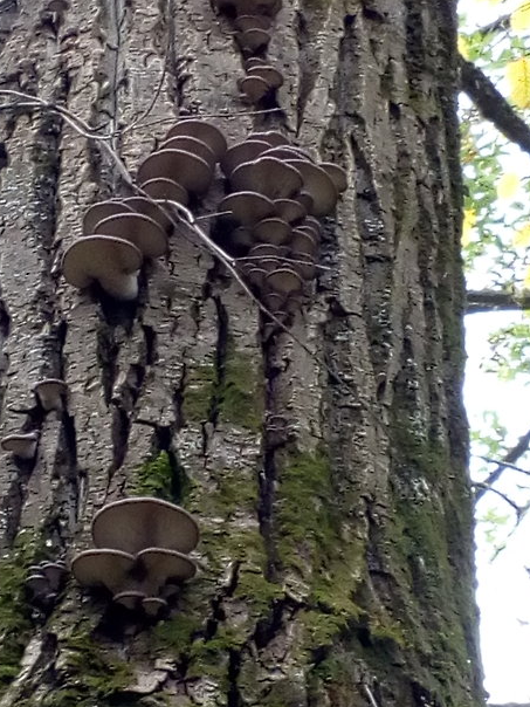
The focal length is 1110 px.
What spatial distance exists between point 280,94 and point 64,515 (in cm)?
114

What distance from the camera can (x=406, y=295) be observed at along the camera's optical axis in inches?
95.1

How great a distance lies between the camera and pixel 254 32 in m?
2.54

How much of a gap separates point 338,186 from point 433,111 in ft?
1.95

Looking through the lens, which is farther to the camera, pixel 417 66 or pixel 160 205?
pixel 417 66

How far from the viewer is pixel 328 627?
178cm

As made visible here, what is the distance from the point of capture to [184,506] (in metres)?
1.85

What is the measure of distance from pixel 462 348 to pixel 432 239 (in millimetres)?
267

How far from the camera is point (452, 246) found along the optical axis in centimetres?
270

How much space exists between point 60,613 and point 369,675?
0.51 metres

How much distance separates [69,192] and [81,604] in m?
0.96

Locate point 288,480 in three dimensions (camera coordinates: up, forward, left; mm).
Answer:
(-224, 1952, -41)

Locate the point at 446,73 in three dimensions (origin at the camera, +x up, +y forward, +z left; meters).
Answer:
(0.75, 2.99, -0.49)

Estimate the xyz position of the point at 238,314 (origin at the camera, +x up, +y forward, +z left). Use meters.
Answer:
(0.08, 2.16, 0.05)

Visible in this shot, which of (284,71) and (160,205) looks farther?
(284,71)

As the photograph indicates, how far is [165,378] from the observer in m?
2.03

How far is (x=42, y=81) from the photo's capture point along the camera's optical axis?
8.48ft

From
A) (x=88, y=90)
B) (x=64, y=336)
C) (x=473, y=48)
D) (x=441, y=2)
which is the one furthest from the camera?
(x=473, y=48)

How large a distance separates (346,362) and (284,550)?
48cm

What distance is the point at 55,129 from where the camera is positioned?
2.47 metres

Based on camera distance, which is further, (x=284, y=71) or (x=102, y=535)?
(x=284, y=71)

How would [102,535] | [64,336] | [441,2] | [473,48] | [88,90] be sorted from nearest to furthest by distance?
1. [102,535]
2. [64,336]
3. [88,90]
4. [441,2]
5. [473,48]

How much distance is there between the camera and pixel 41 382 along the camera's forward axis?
202 cm
